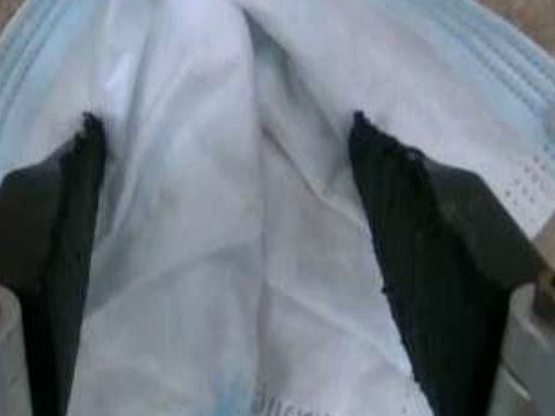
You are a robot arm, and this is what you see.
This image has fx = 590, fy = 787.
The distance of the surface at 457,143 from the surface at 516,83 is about 0.6 inches.
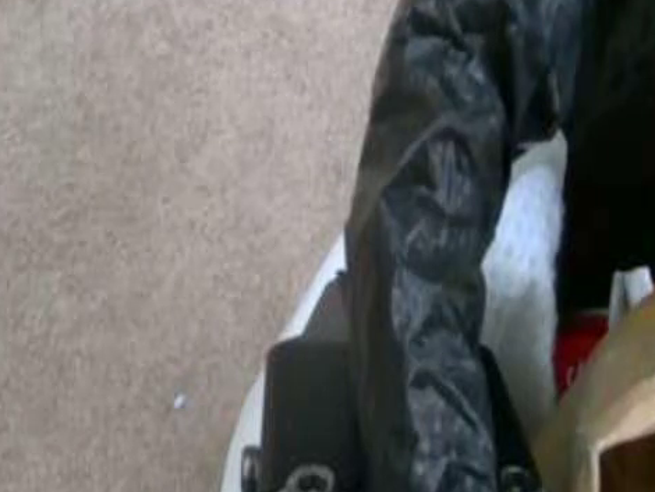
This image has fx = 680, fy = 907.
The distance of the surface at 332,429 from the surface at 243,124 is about 16.3 inches.
